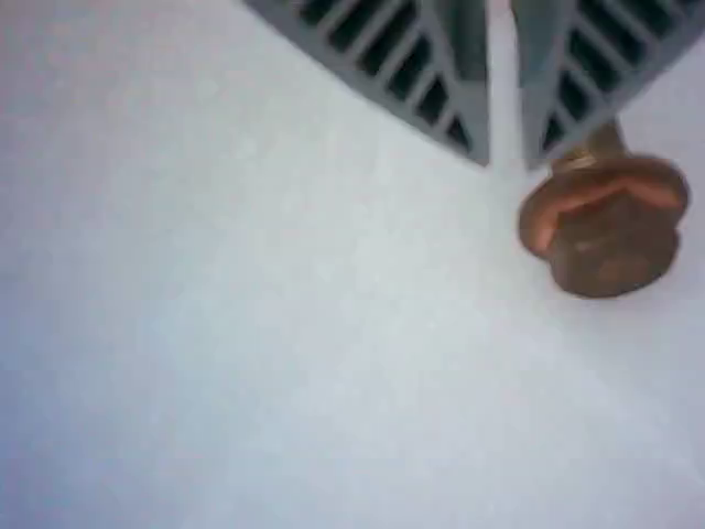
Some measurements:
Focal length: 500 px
How far away does pixel (192,409) sit from the point where this was shot? (Unit: inches) Return JSON.
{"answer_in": 6.4}

Please report the distance between the lens and pixel (148,385). (Unit: inches) Return JSON.
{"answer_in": 6.2}

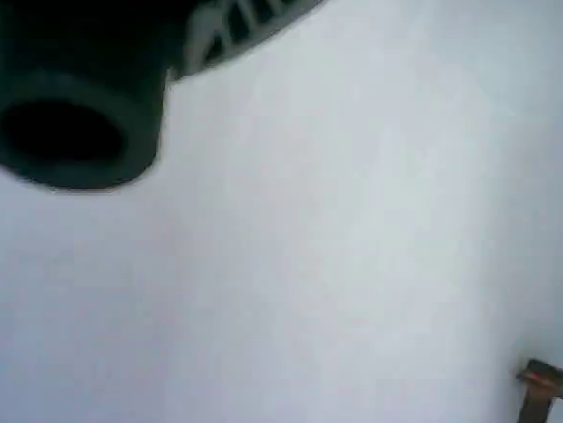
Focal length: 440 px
How far away does pixel (298,392) sit from the point where this was shot? (Unit: inches) Return JSON.
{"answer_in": 11.6}

Please report the distance between the lens and the bolt at (538,403). (Unit: inches) Return JSON.
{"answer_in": 9.8}

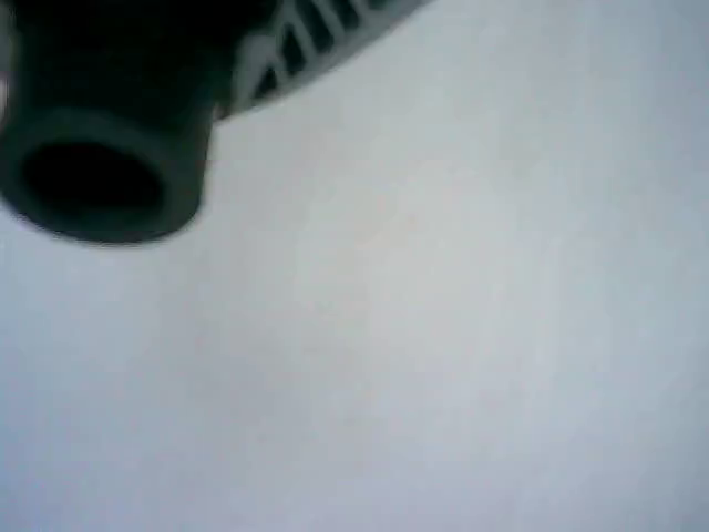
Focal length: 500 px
How far away does pixel (558,513) sit from the point where this was shot? (Unit: inches) Return JSON.
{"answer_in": 7.8}

Please report the distance between the lens and pixel (224,491). (Unit: inches) Return JSON.
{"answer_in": 9.7}

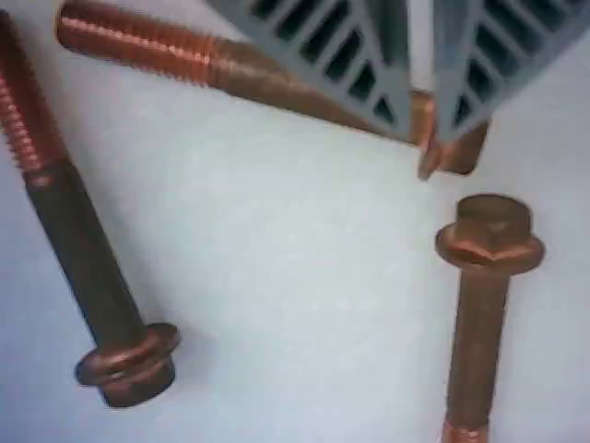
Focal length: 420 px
How far away does pixel (334,341) sit from the point where this was shot? (Unit: inches) Return JSON.
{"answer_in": 7.7}

Please report the distance between the lens and pixel (239,310). (Unit: inches) Return JSON.
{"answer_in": 7.7}

